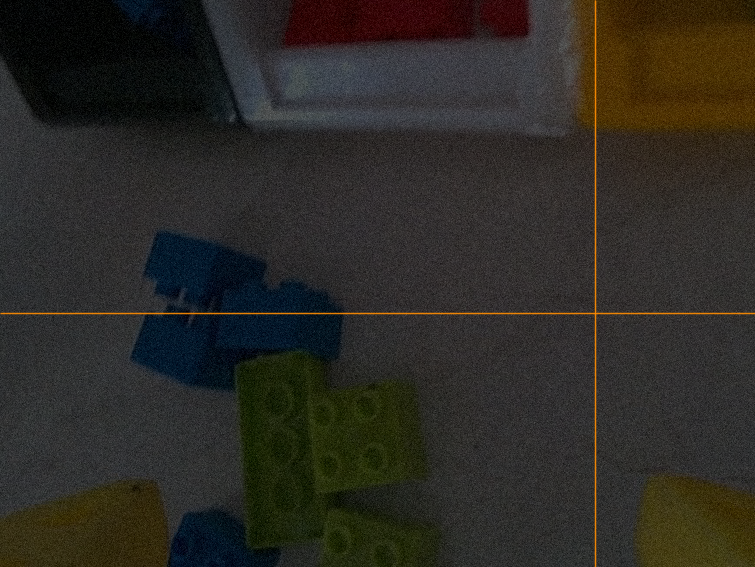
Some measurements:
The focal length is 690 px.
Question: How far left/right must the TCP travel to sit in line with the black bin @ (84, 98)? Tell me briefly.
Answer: Looks like 0.132 metres to the left.

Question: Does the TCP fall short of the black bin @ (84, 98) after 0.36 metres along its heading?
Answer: No.

